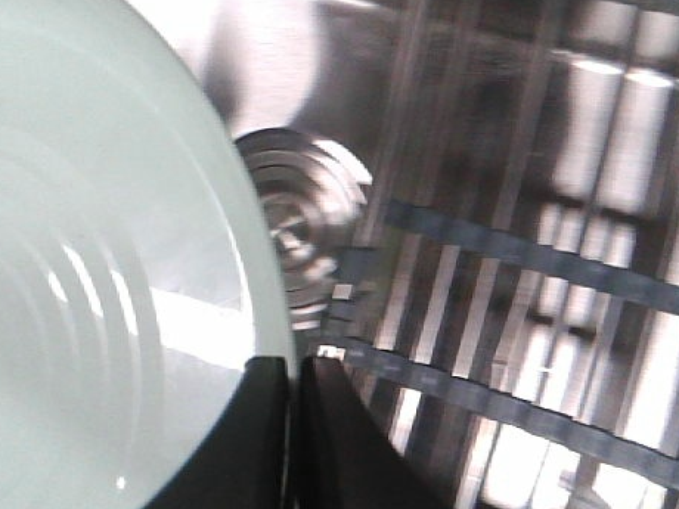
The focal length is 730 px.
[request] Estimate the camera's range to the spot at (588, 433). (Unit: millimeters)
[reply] 327 mm
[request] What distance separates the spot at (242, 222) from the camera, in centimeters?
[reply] 14.0 cm
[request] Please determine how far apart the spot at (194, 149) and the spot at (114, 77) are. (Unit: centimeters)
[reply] 2.4 cm
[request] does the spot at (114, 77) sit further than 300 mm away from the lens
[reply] no
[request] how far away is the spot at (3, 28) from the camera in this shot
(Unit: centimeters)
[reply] 15.7 cm
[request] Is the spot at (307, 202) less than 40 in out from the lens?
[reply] yes
